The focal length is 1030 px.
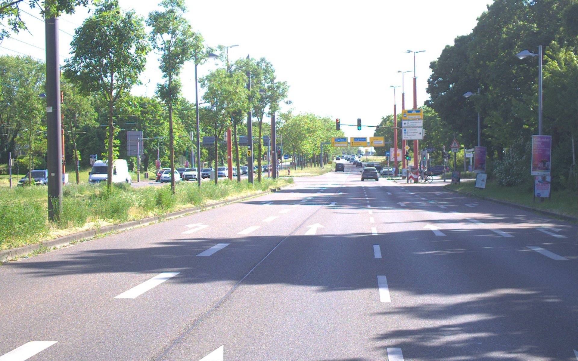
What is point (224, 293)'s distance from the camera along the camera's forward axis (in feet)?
40.4

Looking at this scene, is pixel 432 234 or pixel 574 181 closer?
pixel 432 234

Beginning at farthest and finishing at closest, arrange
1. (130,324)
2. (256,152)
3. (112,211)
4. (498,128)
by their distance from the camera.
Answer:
(498,128)
(256,152)
(112,211)
(130,324)

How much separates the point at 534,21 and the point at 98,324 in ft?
173

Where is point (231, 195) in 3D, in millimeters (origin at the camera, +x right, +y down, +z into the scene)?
(-2389, 817, 44156)

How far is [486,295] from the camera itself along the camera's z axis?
39.8ft

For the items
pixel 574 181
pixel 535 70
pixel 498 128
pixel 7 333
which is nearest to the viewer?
pixel 7 333

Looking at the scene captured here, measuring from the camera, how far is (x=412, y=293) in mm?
12479

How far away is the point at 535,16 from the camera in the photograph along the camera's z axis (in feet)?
176

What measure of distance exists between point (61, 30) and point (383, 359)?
16.3 metres

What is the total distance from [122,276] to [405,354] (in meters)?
6.59

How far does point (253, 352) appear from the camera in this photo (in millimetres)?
8393

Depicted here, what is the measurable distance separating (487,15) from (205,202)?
26.8 meters

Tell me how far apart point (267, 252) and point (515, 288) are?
6.26m

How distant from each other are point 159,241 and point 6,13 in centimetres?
520

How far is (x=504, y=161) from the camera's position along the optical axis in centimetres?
7187

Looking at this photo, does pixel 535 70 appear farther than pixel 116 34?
Yes

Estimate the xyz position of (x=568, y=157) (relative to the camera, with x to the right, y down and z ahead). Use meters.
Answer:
(14.01, -0.94, 51.33)

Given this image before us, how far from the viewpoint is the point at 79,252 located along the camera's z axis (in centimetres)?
1786

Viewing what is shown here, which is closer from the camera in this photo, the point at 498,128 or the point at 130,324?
the point at 130,324

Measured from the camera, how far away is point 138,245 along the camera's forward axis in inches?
768

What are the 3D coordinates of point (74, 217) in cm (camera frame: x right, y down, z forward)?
(-452, 87, 2191)

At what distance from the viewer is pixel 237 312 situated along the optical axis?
10697 millimetres
